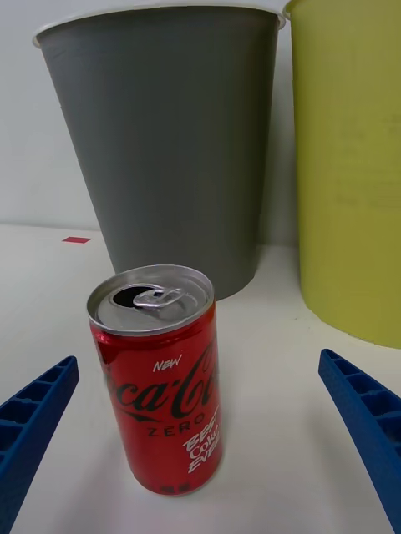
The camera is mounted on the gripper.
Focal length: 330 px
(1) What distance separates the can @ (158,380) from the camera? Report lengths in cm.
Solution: 12.2 centimetres.
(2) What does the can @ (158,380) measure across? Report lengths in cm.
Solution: 4.6 centimetres.
